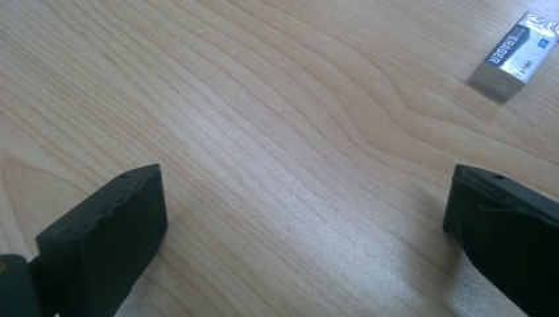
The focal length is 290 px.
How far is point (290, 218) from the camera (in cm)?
9.8
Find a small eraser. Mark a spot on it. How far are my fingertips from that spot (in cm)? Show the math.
Where the fingertips would meet: pixel (301, 174), depth: about 11.2 cm
Small eraser: pixel (504, 74), depth: about 11.3 cm
Forward = object depth - fingertip depth = 11.3 - 11.2 = 0.1 cm
Right of the fingertips: about 8.0 cm
Down from the fingertips: about -4.0 cm
Total distance = sqrt(forward^2 + right^2 + down^2) = sqrt(0.1^2 + 8.0^2 + (-4.0)^2) = 8.9 cm
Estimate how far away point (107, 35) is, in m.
0.138
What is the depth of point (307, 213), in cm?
9.9
